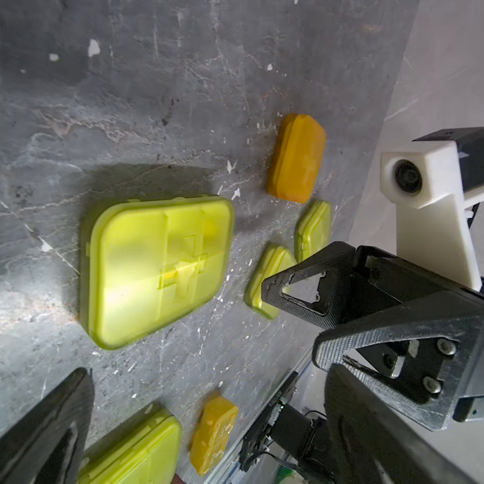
Along the approach axis only, how far from the fingertips to the small orange box near [299, 148]? In cm, please. Answer: 17.7 cm
is the small orange box near [299, 148] left of the jaws
Write 1 for yes and 0 for no. Answer: 0
How far across, left or right, is the yellow-green lid near [278, 259] from the jaws? In cm, please. Answer: Right 7.2 cm
If I'm looking through this camera, how far away is the yellow-green lid near [278, 259]? In cm, please. Answer: 27.8 cm
